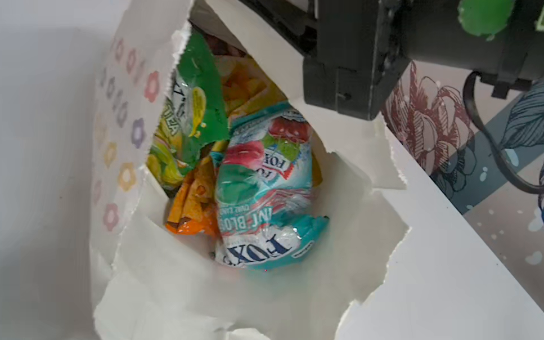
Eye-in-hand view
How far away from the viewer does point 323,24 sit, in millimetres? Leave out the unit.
122
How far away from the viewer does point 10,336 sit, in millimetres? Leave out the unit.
263
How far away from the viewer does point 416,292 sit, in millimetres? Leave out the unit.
468
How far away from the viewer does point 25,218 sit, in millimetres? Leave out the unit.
314
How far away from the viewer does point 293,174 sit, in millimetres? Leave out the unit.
296
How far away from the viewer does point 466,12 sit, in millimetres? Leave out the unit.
120
